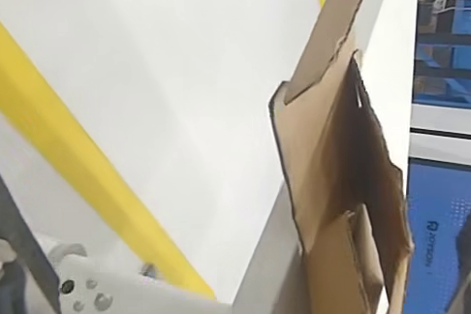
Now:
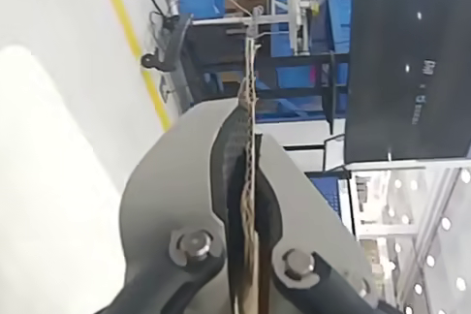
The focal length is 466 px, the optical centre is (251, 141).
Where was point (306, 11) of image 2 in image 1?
out of view
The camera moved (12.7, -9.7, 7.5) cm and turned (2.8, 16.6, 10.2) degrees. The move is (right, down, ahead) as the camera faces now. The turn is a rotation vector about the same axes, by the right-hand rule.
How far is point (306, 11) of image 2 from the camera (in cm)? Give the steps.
Same point in image 1: out of view, so can't triangulate
Depth: about 280.6 cm
